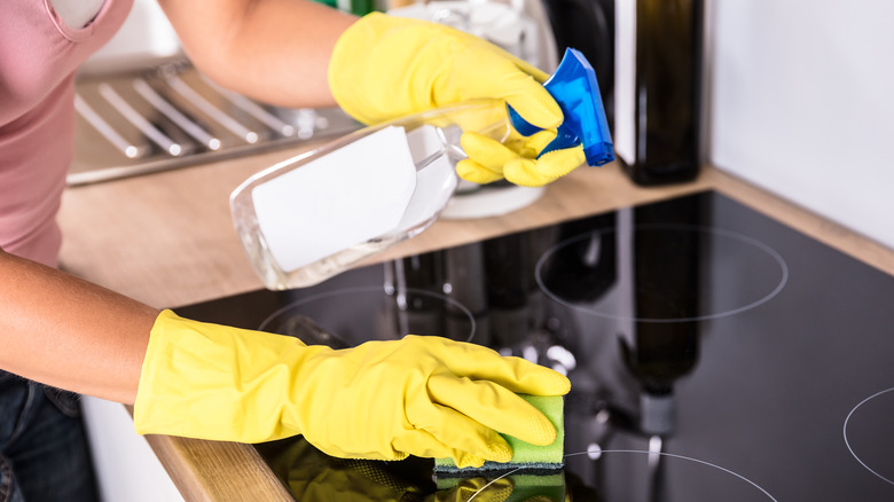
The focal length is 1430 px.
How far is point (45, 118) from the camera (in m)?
1.08
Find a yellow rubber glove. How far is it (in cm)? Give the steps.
Location: (340, 393)
Opposite edges: (141, 376), (567, 390)
Span in pixels = sqrt((567 - 141)^2 + (390 - 376)^2) = 426 px
True span: about 26.0 cm
Distance from the camera = focal length * true span / span in pixels = 1430 * 26.0 / 426 = 87.3 cm
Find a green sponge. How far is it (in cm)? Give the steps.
Location: (520, 447)
Opposite edges: (436, 475), (564, 424)
Span in pixels = sqrt((564 - 436)^2 + (475 - 424)^2) = 138 px
True span: about 8.3 cm
Distance from the camera = focal length * true span / span in pixels = 1430 * 8.3 / 138 = 86.0 cm
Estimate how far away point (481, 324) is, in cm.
103.8
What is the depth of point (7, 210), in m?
1.05
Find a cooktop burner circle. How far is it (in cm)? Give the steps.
Location: (661, 274)
Opposite edges: (535, 274), (787, 274)
Span in pixels = 787 - 535 = 252 px
True span: about 19.4 cm
Distance from the camera = focal length * true span / span in pixels = 1430 * 19.4 / 252 = 110.1 cm
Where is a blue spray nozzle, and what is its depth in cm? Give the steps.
Location: (575, 110)
Opposite edges: (565, 51), (589, 164)
Span in pixels = sqrt((589 - 565)^2 + (164 - 51)^2) = 116 px
True span: about 7.6 cm
Distance from the camera = focal length * true span / span in pixels = 1430 * 7.6 / 116 = 93.7 cm
